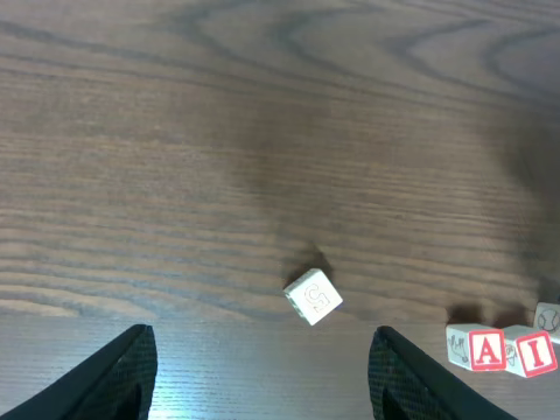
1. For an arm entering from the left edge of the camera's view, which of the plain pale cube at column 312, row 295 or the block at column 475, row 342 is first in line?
the plain pale cube
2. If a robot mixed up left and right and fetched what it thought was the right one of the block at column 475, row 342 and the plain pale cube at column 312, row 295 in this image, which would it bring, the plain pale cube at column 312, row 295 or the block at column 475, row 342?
the plain pale cube
